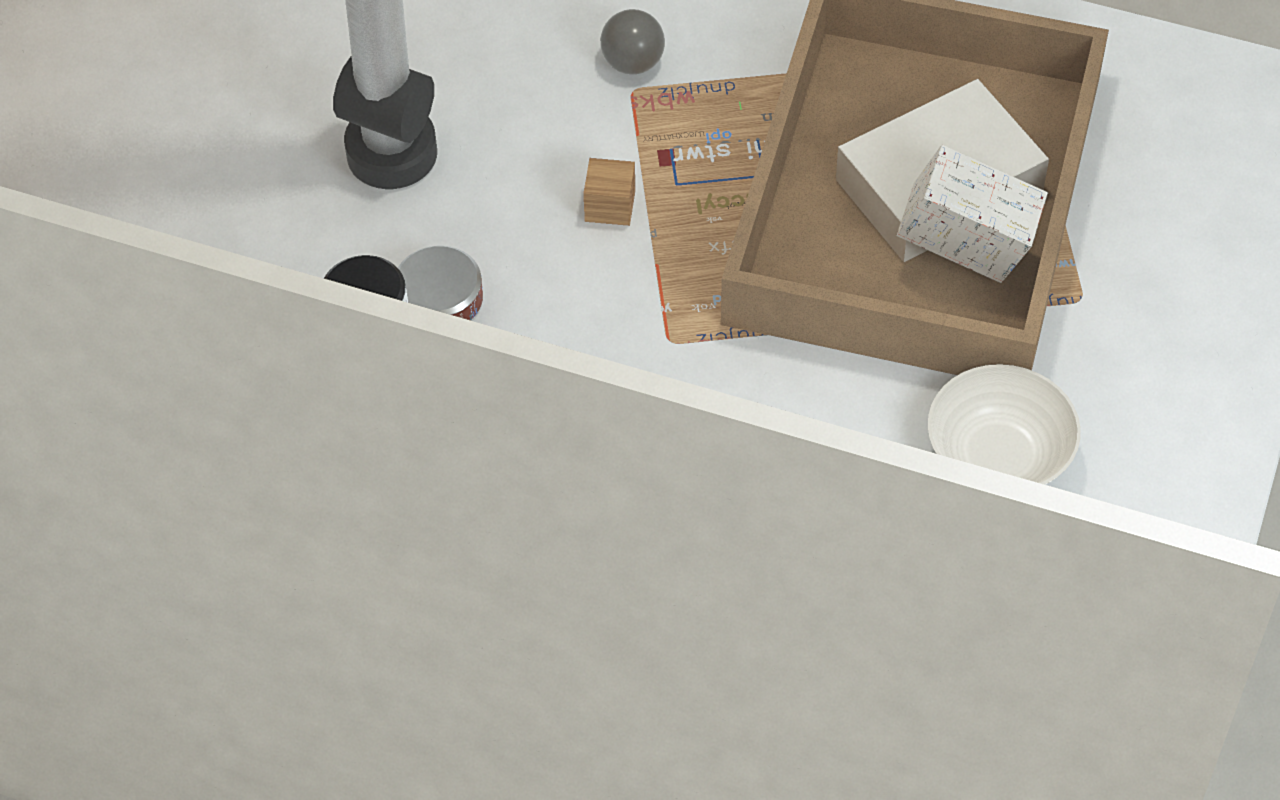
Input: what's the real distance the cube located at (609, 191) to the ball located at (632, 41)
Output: Approx. 0.18 m.
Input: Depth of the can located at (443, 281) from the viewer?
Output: Approx. 2.58 m.
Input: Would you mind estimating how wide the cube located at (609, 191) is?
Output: Approx. 0.05 m.
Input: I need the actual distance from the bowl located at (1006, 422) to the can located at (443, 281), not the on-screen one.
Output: Approx. 0.55 m.
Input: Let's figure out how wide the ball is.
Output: Approx. 0.06 m.
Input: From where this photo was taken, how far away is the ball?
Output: Approx. 2.72 m.
